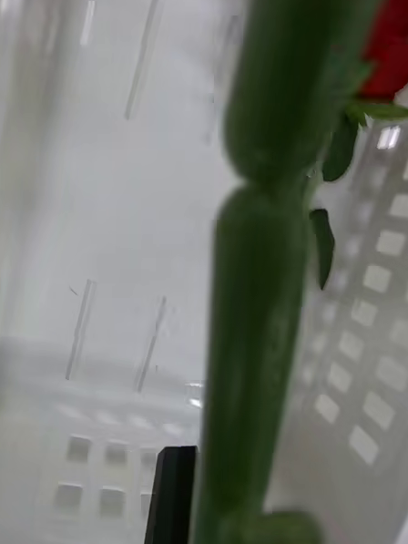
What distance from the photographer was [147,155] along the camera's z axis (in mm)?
222

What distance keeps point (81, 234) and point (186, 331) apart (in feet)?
0.314

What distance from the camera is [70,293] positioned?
232mm

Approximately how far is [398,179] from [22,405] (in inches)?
11.81

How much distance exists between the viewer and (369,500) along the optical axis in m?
0.210

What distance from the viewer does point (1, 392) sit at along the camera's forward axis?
23.7 centimetres

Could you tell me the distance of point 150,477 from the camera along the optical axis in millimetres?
232

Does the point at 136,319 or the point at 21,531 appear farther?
the point at 136,319

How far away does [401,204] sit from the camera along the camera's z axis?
0.238m

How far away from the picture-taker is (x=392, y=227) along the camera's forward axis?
0.241 metres

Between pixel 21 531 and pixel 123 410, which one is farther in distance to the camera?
pixel 123 410

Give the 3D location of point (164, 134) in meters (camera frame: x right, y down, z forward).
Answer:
(-0.024, -0.085, 0.221)

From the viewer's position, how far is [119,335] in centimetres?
24.4

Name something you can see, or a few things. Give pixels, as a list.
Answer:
- green rose stem (259, 305)

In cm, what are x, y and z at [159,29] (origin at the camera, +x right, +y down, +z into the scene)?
(-2.6, -14.1, 20.9)

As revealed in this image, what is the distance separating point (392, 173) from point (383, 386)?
0.142 meters

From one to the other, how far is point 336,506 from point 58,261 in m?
0.238

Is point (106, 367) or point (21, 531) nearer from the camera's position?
point (21, 531)
